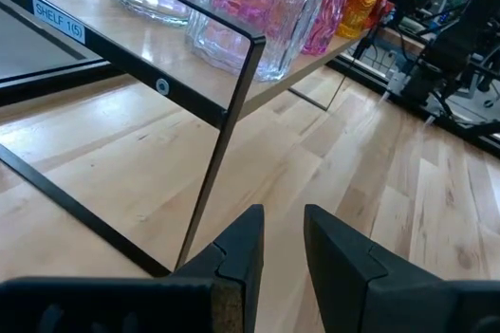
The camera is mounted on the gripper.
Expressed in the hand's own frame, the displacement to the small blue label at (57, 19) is 0.11 m to the left, 0.07 m up and 0.07 m forward.
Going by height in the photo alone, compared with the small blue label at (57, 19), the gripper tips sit lower.
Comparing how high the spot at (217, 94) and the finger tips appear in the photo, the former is higher.
